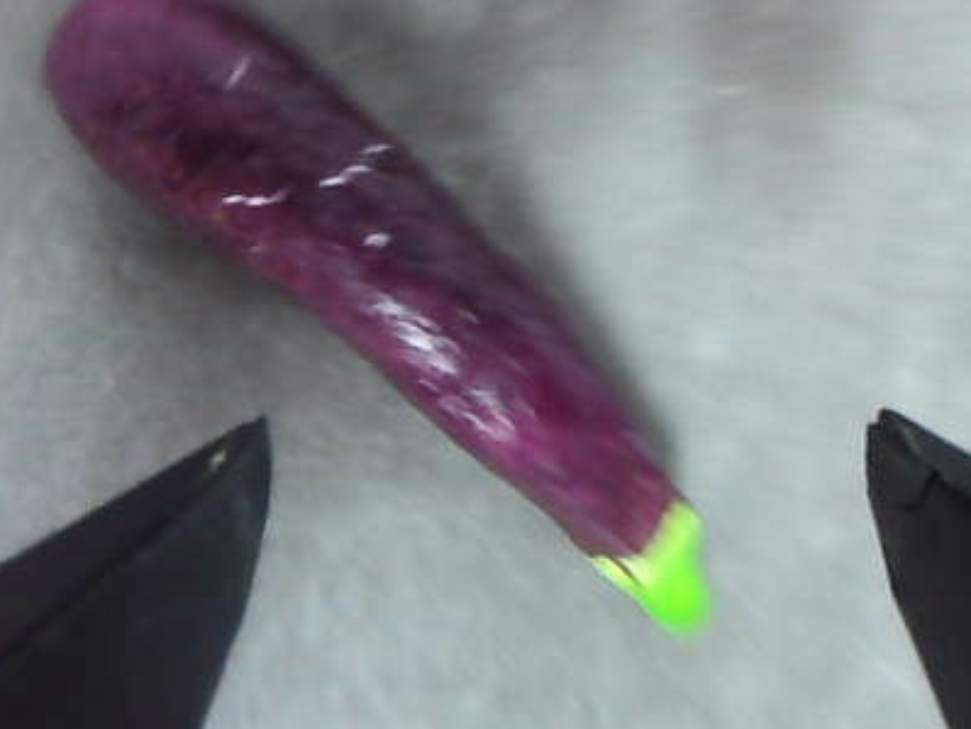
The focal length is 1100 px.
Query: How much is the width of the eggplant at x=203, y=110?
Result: 3.4 cm
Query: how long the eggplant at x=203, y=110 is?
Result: 16.3 cm
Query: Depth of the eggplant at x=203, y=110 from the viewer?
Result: 20.3 cm
